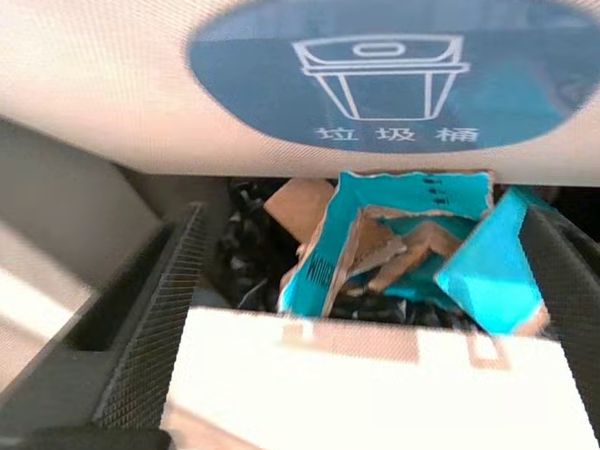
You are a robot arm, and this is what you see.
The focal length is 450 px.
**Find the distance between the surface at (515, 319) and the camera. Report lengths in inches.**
8.0 inches.

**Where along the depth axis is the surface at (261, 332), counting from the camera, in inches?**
8.4 inches.

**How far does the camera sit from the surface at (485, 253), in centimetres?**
20.5 centimetres.

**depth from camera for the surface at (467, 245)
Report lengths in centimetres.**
20.6 centimetres.

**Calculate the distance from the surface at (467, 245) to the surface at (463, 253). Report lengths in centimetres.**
0.5 centimetres.

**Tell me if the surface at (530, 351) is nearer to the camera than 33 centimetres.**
Yes.

